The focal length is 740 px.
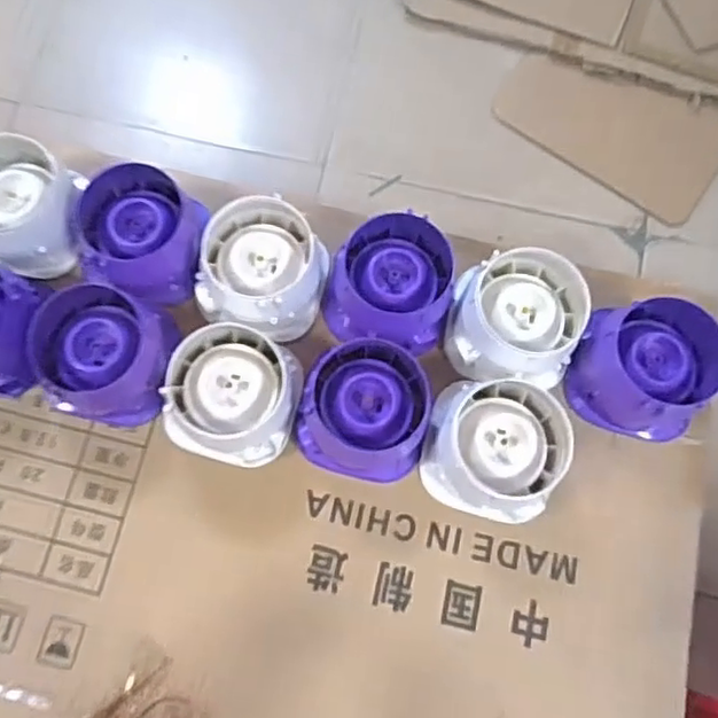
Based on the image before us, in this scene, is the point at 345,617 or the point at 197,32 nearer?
the point at 345,617

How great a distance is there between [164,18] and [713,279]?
99.9cm

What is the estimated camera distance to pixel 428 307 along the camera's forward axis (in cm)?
80.1

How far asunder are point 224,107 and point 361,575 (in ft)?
2.669

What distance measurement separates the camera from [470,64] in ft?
4.038

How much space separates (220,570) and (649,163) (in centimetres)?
94.4

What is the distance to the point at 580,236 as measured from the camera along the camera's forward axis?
46.03 inches

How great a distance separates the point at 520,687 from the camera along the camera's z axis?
2.483 feet

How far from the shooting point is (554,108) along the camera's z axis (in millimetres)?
1238

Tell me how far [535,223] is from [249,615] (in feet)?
2.414

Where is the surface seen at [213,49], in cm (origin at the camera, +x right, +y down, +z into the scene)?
(-24.8, -52.9, 122.5)

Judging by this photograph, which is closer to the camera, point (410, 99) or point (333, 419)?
point (333, 419)

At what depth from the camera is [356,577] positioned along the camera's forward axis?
778 mm

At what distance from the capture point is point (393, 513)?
0.794 metres

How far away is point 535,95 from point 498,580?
823mm

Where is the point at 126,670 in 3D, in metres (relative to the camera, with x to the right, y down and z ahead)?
(-0.232, 0.310, 0.739)

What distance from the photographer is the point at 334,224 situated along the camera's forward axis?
0.937m

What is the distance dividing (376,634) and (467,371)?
11.43 inches

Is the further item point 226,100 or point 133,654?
point 226,100

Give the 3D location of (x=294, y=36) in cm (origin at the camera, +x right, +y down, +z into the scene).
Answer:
(-11.1, -55.1, 122.9)

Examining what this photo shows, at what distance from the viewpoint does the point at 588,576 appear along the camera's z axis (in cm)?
78.4
